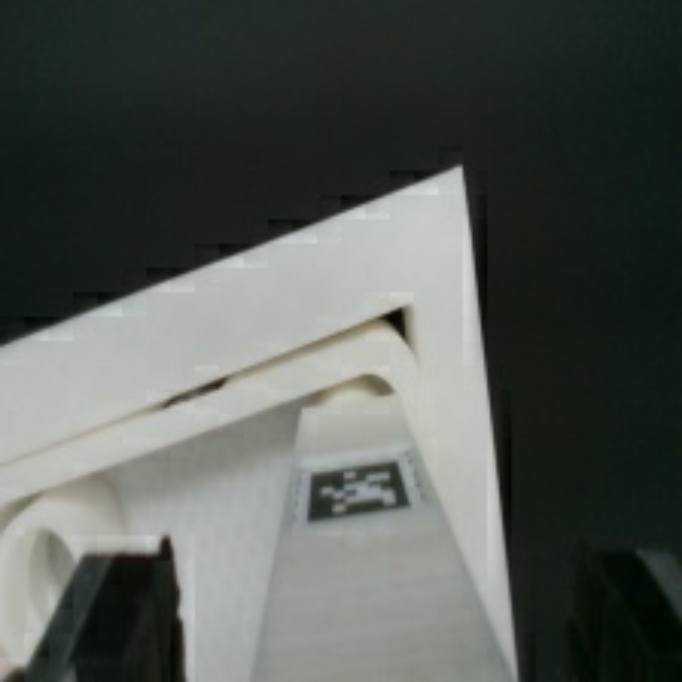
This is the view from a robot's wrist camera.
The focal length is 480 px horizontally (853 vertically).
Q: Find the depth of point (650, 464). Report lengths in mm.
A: Maybe 184 mm.
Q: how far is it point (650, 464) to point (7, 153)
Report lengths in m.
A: 0.246 m or so.
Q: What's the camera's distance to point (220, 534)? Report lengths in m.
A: About 0.179 m from the camera.
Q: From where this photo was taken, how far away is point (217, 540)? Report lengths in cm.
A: Estimated at 17.9 cm.
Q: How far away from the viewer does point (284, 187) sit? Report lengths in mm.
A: The camera is 175 mm from point (284, 187).
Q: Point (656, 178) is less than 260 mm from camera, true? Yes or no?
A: yes
